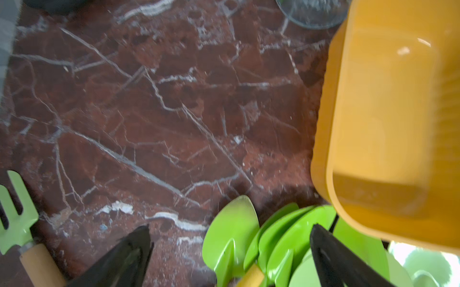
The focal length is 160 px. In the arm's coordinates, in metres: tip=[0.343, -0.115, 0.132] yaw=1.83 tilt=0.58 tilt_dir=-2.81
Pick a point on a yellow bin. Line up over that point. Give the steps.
Yellow bin: at (385, 162)
Spot straight below the gripper: (233, 192)
Error right in the picture ≈ 0.195 m
Error up in the picture ≈ 0.038 m
Picture right, in the arm's axes = (cos(yaw), sin(yaw)) = (cos(1.83), sin(1.83)) = (-0.256, 0.967)
Picture up, in the arm's axes = (-sin(yaw), cos(yaw)) = (-0.967, -0.256)
Move = error right * picture right + error up * picture up = 0.195 * (-0.256, 0.967) + 0.038 * (-0.967, -0.256) = (-0.087, 0.179) m
Target = tip + move = (0.343, -0.115) + (-0.087, 0.179) = (0.256, 0.064) m
Length of the move = sqrt((-0.087)^2 + 0.179^2) = 0.199 m
Lined up to begin with (within 0.02 m)? 0.199 >= 0.02, so no
